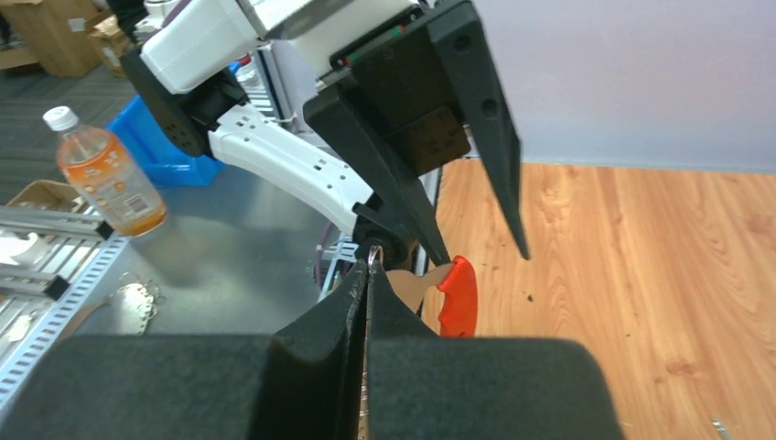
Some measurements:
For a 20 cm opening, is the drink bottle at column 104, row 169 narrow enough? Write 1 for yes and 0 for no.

1

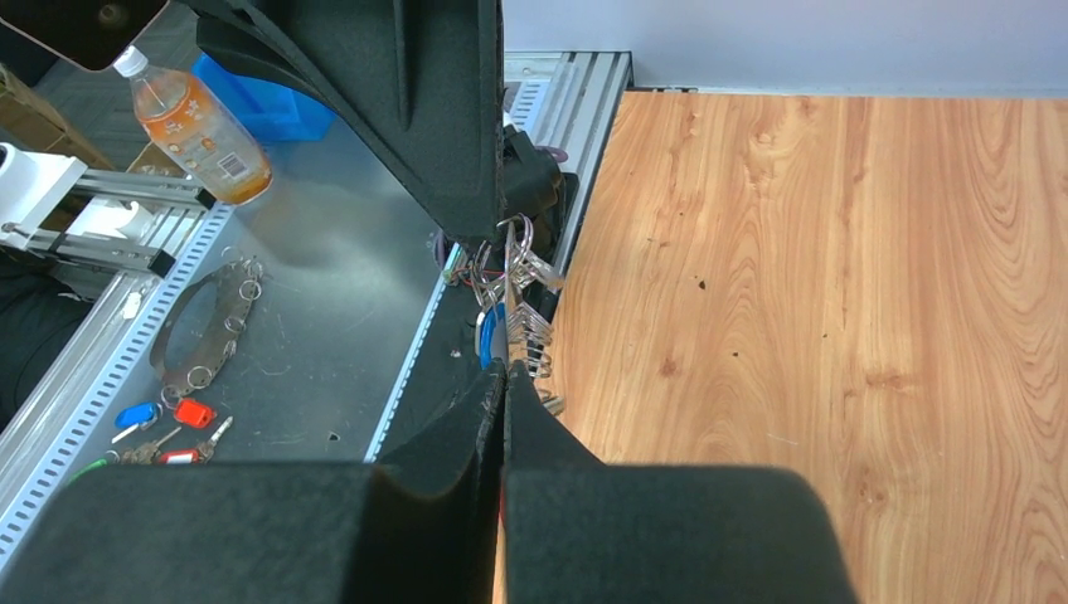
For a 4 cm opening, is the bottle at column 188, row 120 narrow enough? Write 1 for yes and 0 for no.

0

